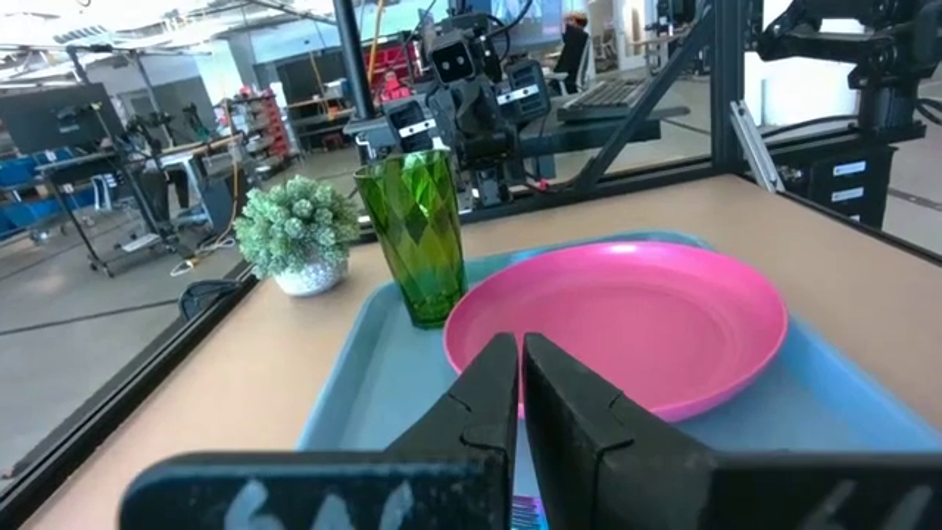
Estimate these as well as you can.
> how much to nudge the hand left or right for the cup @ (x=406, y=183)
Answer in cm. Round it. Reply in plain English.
The left/right gap between the gripper fingers and the cup @ (x=406, y=183) measures 7 centimetres left.
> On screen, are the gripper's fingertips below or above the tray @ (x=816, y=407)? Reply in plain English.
The gripper's fingertips appear above the tray @ (x=816, y=407) in the photo.
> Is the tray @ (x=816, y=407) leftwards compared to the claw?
Nope
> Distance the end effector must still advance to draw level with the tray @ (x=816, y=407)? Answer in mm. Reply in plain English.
Along the tool axis, the tray @ (x=816, y=407) sits beyond the tool tip by 138 millimetres.
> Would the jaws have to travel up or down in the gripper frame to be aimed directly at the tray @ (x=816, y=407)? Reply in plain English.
In the end effector's frame, the vertical direction toward the tray @ (x=816, y=407) is down.
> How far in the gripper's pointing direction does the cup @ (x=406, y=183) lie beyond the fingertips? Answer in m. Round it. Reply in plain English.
The along-axis distance from the fingertips to the cup @ (x=406, y=183) works out to 0.32 metres.
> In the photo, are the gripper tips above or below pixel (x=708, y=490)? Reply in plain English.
In the photo, the gripper tips are above pixel (x=708, y=490).
